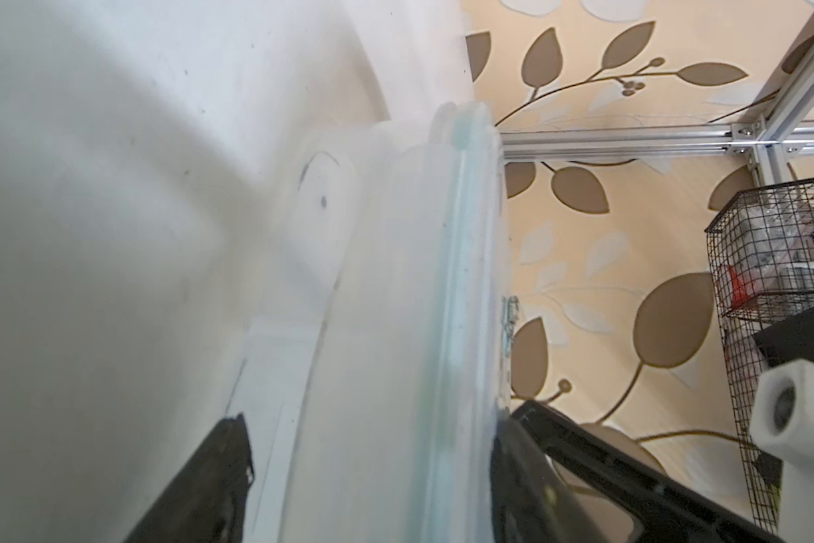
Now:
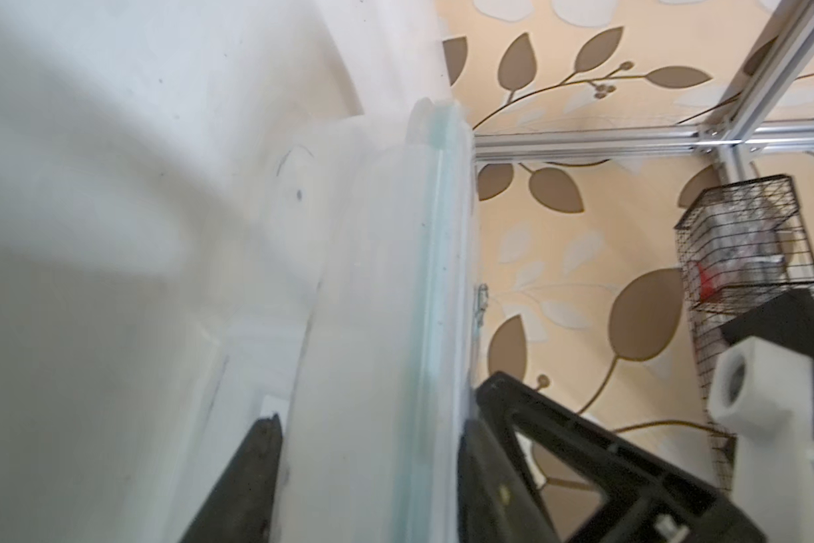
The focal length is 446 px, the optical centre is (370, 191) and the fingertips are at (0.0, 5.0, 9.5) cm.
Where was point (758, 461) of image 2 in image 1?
[810, 493]
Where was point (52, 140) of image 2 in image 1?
[74, 133]
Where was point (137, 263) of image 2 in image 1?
[161, 264]
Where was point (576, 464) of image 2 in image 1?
[617, 499]
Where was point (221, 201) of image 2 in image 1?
[246, 199]
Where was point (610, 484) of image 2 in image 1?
[651, 519]
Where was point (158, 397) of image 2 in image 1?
[180, 403]
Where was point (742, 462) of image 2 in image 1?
[790, 490]
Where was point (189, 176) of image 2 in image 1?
[215, 171]
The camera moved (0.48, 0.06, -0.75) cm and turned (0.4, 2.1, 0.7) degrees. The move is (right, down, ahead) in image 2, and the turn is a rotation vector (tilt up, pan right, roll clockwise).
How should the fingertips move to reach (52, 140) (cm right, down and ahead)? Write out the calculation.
Same point in image 1: (74, 133)
Lens distortion: small
Without the rotation = (74, 133) rotated by (-0.4, -2.1, -0.7) degrees = (49, 139)
Parallax in x = 49 - 52 = -3 px, too small to triangulate
Depth ~ 8.4 cm
Right of the camera = (x - centre x) * depth / focal length = (52 - 370) * 8.4 / 446 = -6.0 cm
Down from the camera = (y - centre y) * depth / focal length = (140 - 191) * 8.4 / 446 = -1.0 cm
From the fingertips = (right, down, depth) - fingertips = (-6.0, -1.0, 8.4) - (0.0, 5.0, 9.5) = (-6.0, -6.0, -1.1) cm
Between the fingers? no
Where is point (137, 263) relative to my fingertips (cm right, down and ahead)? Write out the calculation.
Same point in image 1: (161, 264)
Lens distortion: small
Without the rotation = (161, 264) rotated by (-0.4, -2.1, -0.7) degrees = (141, 271)
Parallax in y = 271 - 263 = 8 px, too small to triangulate
Depth ~ 10.4 cm
Right of the camera = (x - centre x) * depth / focal length = (137 - 370) * 10.4 / 446 = -5.4 cm
Down from the camera = (y - centre y) * depth / focal length = (263 - 191) * 10.4 / 446 = 1.7 cm
From the fingertips = (right, down, depth) - fingertips = (-5.4, 1.7, 10.4) - (0.0, 5.0, 9.5) = (-5.4, -3.3, 0.9) cm
Between the fingers? no
